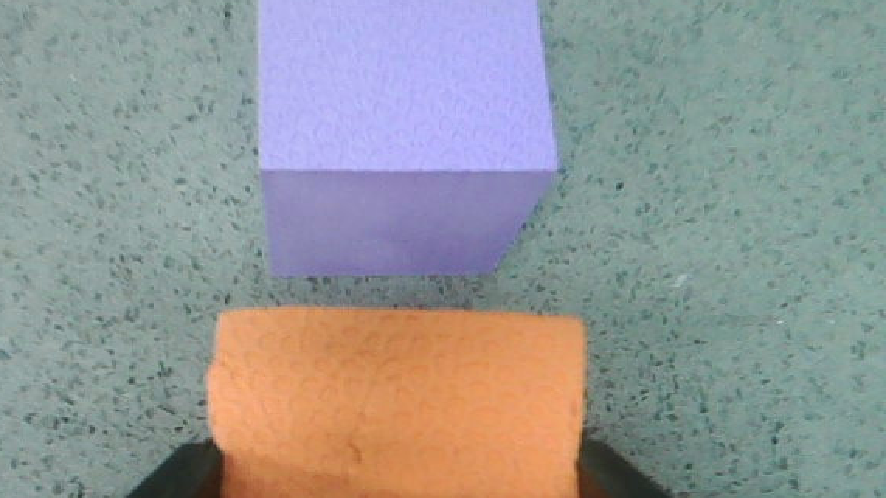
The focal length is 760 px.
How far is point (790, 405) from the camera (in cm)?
20.7
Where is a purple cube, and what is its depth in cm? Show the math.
Location: (408, 159)
Opposite edges: (259, 127), (553, 127)
Apparent size = 553 − 259 = 294 px
Actual size ≈ 5.9 cm
Distance = focal length × actual size / apparent size = 760 × 5.9 / 294 = 15.3 cm
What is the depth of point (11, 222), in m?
0.202
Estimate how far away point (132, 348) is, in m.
0.195
